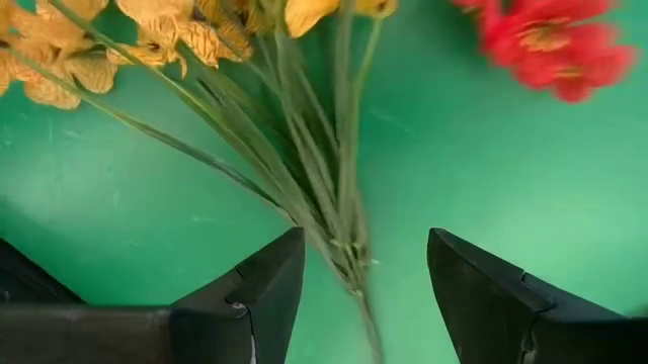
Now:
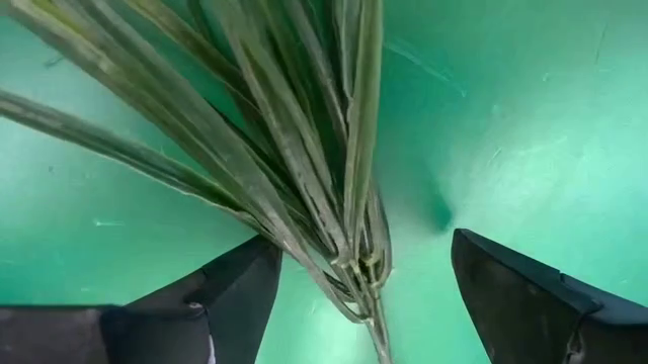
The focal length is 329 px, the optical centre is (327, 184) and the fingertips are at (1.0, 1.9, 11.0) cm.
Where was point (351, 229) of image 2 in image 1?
[347, 221]
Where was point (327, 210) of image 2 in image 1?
[329, 205]
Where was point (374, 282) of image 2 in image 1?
[361, 263]
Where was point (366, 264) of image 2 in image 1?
[355, 248]
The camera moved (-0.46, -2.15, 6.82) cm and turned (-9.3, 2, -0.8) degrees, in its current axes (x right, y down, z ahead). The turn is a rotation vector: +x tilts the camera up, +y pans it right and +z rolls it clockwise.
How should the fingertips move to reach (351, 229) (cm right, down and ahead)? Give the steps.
Same point in image 1: (347, 221)
Lens distortion: small
With the camera's turn undone = (347, 221) rotated by (9.3, -2, 0.8) degrees = (335, 168)
Shift in y = 168 − 229 = -61 px
Pixels from centre = 168 − 184 = -16 px
Depth = (focal length × move down − pixels from centre × move ahead) ÷ shift = (329 × (-2.15) − (-16) × 6.82) ÷ (-61) = (-707.35 − (-109.12)) ÷ (-61) = -598.23 ÷ (-61) = 9.8 cm
Right of the camera = (x − centre x) × depth ÷ focal length = (351 − 327) × 9.8 ÷ 329 = 0.7 cm
Down from the camera = (y − centre y) × depth ÷ focal length = (229 − 184) × 9.8 ÷ 329 = 1.3 cm
From the fingertips = (right, down, depth) − fingertips = (0.7, 1.3, 9.8) − (1.0, 1.9, 11.0) = (-0.3, -0.6, -1.2) cm
Between the fingers? yes
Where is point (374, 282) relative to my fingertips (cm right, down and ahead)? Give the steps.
Same point in image 1: (361, 263)
Lens distortion: small
With the camera's turn undone = (361, 263) rotated by (9.3, -2, 0.8) degrees = (348, 208)
Shift in y = 208 − 282 = -74 px
Pixels from centre = 208 − 184 = 24 px
Depth = (focal length × move down − pixels from centre × move ahead) ÷ shift = (329 × (-2.15) − 24 × 6.82) ÷ (-74) = (-707.35 − 163.68) ÷ (-74) = -871.03 ÷ (-74) = 11.8 cm
Right of the camera = (x − centre x) × depth ÷ focal length = (374 − 327) × 11.8 ÷ 329 = 1.7 cm
Down from the camera = (y − centre y) × depth ÷ focal length = (282 − 184) × 11.8 ÷ 329 = 3.5 cm
From the fingertips = (right, down, depth) − fingertips = (1.7, 3.5, 11.8) − (1.0, 1.9, 11.0) = (0.7, 1.6, 0.8) cm
Between the fingers? no
